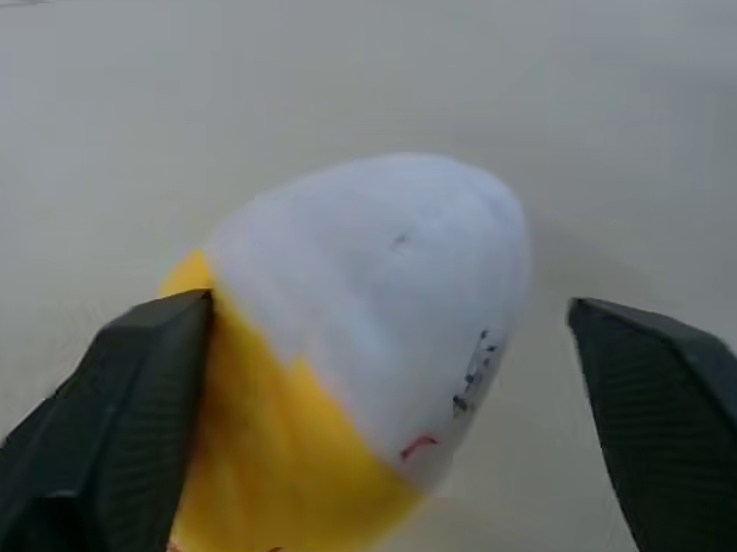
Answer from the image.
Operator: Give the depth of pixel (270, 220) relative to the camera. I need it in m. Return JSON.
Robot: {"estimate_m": 0.100}
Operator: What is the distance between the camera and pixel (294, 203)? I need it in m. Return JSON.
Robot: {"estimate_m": 0.101}
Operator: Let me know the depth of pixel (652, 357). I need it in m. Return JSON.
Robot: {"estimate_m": 0.077}
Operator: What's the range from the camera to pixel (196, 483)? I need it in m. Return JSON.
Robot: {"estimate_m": 0.088}
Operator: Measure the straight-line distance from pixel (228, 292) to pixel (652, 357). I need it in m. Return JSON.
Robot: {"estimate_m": 0.060}
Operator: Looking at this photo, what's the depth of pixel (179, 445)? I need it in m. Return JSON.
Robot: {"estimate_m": 0.078}
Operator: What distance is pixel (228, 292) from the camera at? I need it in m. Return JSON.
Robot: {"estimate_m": 0.093}
